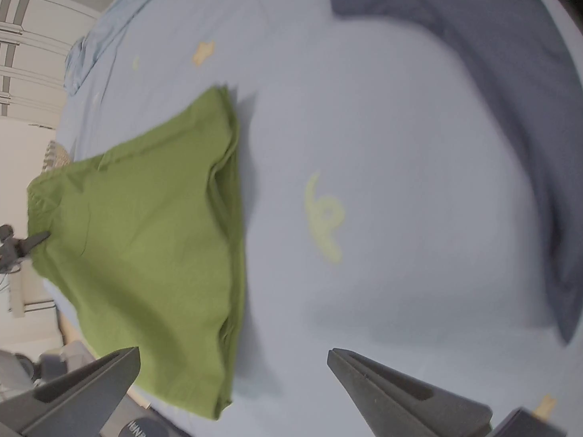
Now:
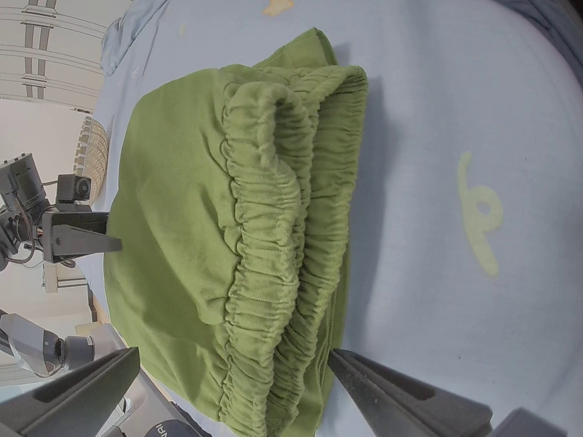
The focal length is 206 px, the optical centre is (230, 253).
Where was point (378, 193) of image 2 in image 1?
[251, 214]
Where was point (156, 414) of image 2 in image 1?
[128, 413]
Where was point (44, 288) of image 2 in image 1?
[11, 313]
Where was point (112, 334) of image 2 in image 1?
[83, 349]
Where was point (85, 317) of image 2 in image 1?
[54, 342]
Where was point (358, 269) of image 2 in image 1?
[242, 267]
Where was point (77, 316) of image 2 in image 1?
[46, 341]
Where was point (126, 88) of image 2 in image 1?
[86, 115]
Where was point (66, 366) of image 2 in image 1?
[42, 381]
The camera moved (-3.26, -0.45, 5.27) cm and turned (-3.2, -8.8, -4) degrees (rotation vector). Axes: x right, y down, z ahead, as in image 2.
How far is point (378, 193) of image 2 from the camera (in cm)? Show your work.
Match in image 1: (251, 214)
Lens distortion: too large to triangulate
Depth by eye ≈ 8.4 cm
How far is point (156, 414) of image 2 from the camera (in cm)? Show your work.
Match in image 1: (128, 413)
Lens distortion: too large to triangulate
Depth by eye ≈ 24.7 cm
